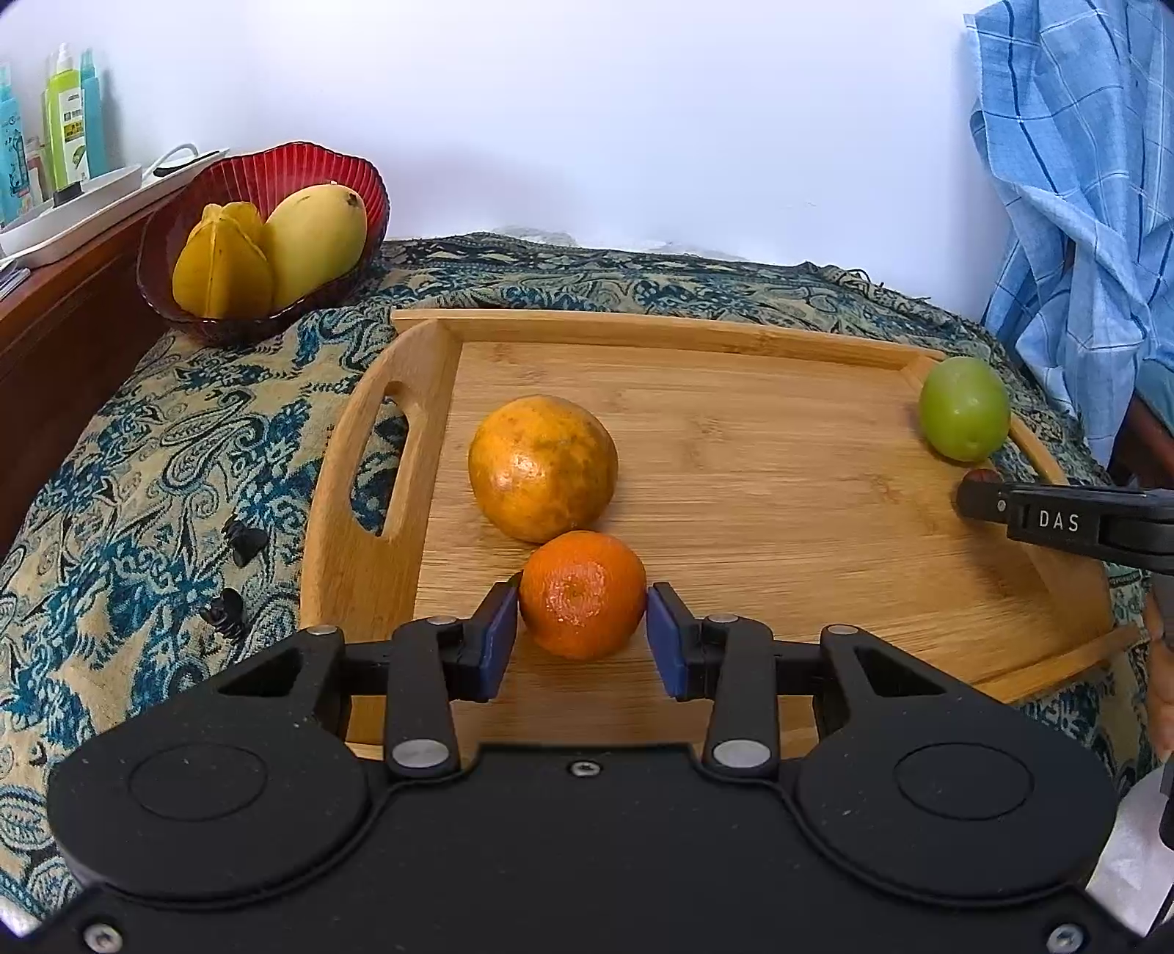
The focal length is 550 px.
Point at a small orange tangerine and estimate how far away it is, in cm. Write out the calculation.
Pixel: (584, 595)
Edges: (569, 660), (595, 532)
Apparent size = √((595 - 569)² + (660 - 532)²) = 131 px
True size ≈ 4.0 cm
Distance = focal length · true size / apparent size = 550 · 4.0 / 131 = 16.8 cm
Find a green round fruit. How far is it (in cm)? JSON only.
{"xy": [963, 408], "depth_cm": 24.0}
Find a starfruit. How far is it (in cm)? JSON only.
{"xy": [221, 268], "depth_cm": 27.4}
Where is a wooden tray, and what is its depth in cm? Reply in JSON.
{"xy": [808, 456], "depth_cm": 25.8}
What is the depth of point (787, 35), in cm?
41.9
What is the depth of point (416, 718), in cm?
6.8
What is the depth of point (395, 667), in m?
0.082
